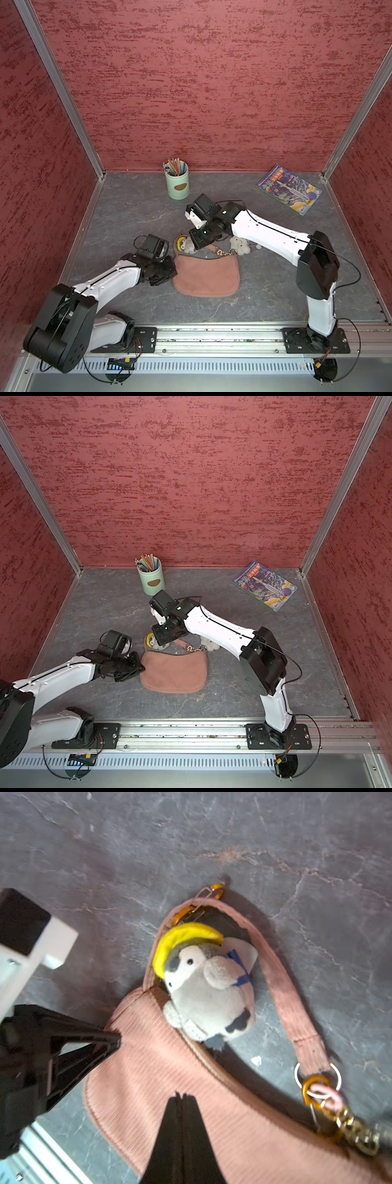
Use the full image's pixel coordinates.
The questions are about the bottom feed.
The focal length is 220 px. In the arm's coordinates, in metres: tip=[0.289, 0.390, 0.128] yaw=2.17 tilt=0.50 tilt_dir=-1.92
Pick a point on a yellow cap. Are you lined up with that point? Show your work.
Yellow cap: at (189, 932)
Going straight down, the gripper lands at: (218, 1034)
Error right in the picture ~ -0.015 m
Error up in the picture ~ 0.081 m
Picture right, in the arm's axes = (cos(yaw), sin(yaw)) = (cos(2.17), sin(2.17)) = (-0.564, 0.826)
Picture up, in the arm's axes = (-sin(yaw), cos(yaw)) = (-0.826, -0.564)
Move = error right * picture right + error up * picture up = -0.015 * (-0.564, 0.826) + 0.081 * (-0.826, -0.564) = (-0.058, -0.058) m
Target = tip + move = (0.289, 0.390) + (-0.058, -0.058) = (0.231, 0.332) m
Distance to move = sqrt((-0.058)**2 + (-0.058)**2) = 0.082 m
Lined up (within 0.02 m)? 0.082 >= 0.02, so no
